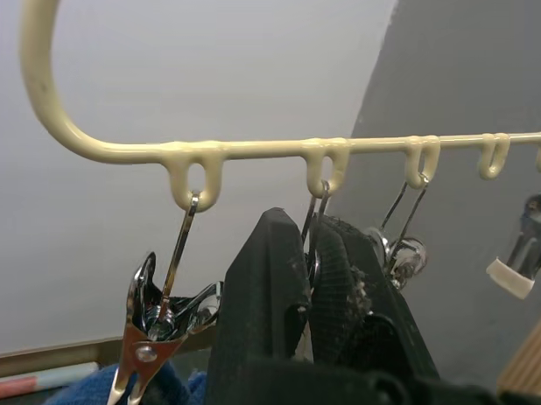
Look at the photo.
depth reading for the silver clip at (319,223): 9.5 cm
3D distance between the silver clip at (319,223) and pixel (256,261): 2.9 cm
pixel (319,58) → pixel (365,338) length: 73.1 cm
